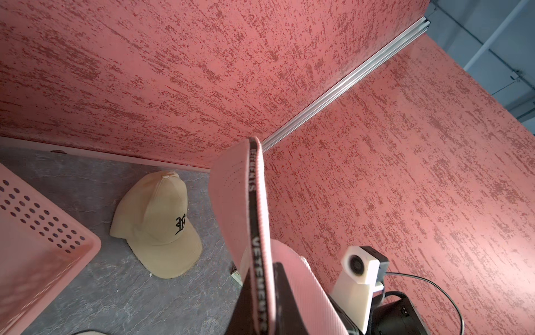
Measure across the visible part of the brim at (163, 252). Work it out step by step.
Actual size ≈ 15.2 cm
Edges: (140, 261), (200, 240)
Apparent size = √((200 - 140)² + (261 - 240)²) = 64 px
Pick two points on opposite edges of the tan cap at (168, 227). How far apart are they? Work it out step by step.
Actual size ≈ 23.4 cm
Edges: (129, 191), (199, 256)
Apparent size = √((199 - 129)² + (256 - 191)²) = 96 px
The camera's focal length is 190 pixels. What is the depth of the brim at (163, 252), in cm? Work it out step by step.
Distance = focal length · actual size / apparent size = 190 · 15.2 / 64 = 45.1 cm
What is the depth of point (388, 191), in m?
0.67
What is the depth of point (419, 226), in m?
0.62
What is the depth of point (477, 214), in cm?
56.2
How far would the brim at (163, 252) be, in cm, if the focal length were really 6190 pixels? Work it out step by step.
Distance = focal length · actual size / apparent size = 6190 · 15.2 / 64 = 1470.1 cm
